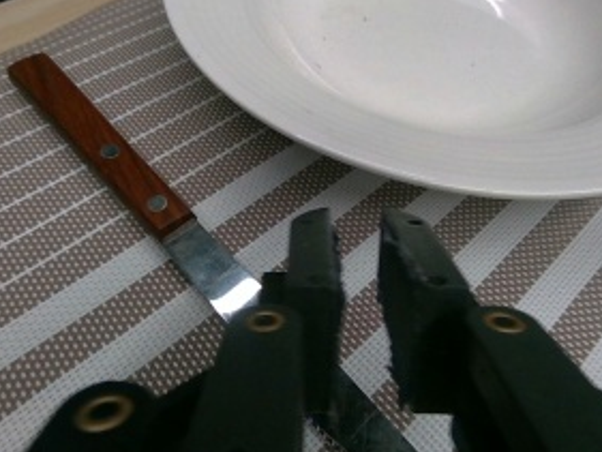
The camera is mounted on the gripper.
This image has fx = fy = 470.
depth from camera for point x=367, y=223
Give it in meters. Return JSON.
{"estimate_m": 0.150}
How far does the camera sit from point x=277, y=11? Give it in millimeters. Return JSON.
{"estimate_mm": 186}
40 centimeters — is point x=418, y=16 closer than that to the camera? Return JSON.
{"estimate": true}
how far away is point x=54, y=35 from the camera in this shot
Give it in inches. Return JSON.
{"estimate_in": 8.4}
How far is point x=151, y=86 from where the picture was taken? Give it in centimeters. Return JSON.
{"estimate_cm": 18.0}
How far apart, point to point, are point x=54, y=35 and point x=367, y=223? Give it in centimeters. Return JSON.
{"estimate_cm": 17.2}
